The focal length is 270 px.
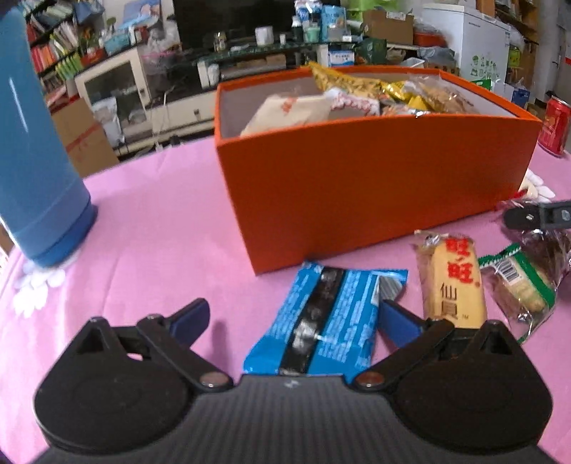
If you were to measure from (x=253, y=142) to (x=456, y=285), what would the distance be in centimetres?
14.3

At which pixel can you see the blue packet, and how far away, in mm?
(321, 318), 135 mm

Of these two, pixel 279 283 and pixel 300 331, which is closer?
pixel 300 331

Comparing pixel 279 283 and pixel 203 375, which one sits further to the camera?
pixel 279 283

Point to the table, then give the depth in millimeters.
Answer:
(161,228), 240 millimeters

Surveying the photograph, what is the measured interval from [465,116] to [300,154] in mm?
111

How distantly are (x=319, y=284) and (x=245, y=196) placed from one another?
0.214 ft

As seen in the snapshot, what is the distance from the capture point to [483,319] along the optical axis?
12.4 cm

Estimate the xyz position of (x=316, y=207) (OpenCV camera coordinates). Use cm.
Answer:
(1.3, -1.9, 16.2)

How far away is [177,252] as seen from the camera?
216 mm

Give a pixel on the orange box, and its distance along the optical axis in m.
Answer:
(375, 178), 0.154 m

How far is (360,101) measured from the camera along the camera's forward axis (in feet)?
0.591

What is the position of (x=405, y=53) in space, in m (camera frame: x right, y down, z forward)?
(0.694, -1.162, 1.259)

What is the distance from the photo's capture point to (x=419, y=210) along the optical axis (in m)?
0.184

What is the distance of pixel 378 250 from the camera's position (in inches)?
7.80

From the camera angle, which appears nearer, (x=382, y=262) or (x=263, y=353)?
(x=263, y=353)

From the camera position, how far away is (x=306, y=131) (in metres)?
0.124

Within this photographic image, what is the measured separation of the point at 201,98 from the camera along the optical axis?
1214mm

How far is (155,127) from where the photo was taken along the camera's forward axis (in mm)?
1259

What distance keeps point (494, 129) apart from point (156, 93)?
1.689 metres
